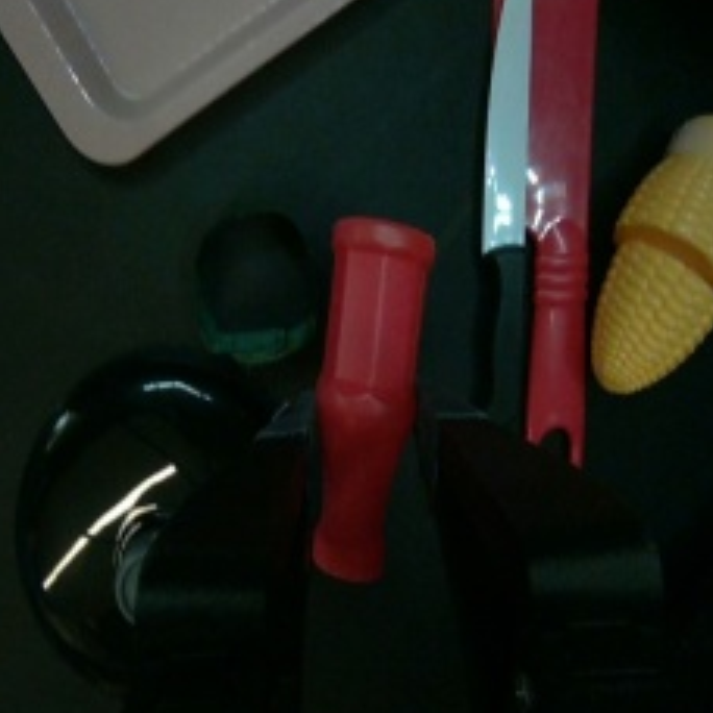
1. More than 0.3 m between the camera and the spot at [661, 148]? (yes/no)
No.
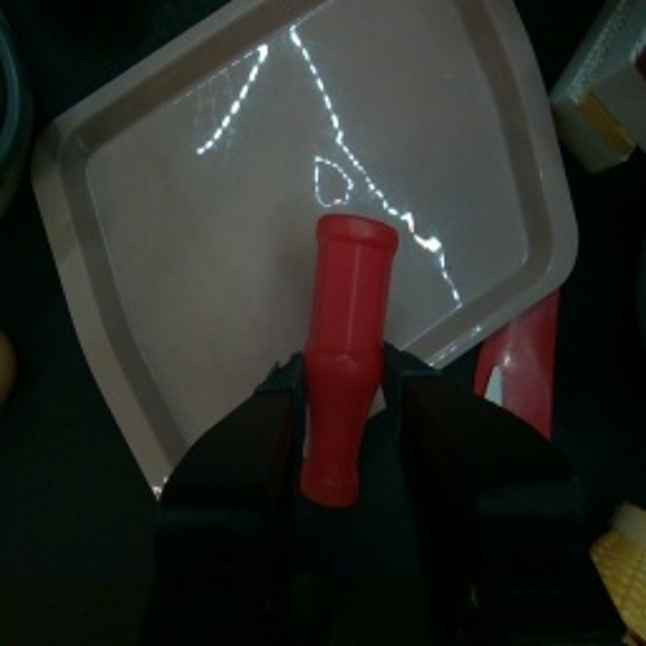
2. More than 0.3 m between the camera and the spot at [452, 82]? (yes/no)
No.
